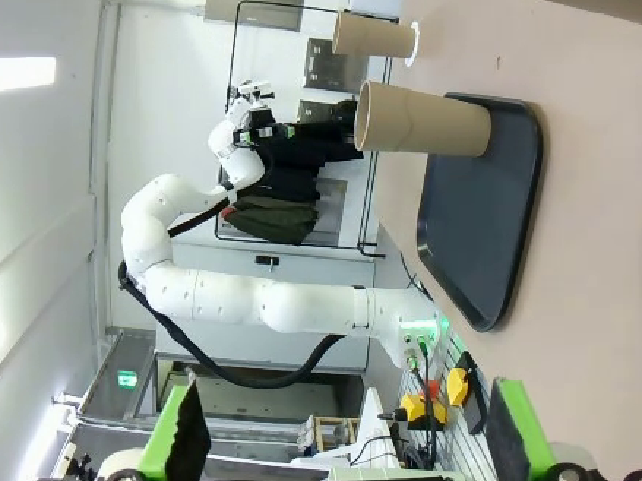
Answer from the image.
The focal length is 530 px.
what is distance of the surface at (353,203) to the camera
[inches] ~181.5 in
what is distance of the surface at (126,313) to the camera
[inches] ~183.9 in
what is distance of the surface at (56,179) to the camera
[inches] ~128.9 in
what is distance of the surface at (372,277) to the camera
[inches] ~186.4 in
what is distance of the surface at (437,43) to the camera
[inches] ~33.9 in
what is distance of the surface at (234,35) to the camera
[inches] ~159.4 in
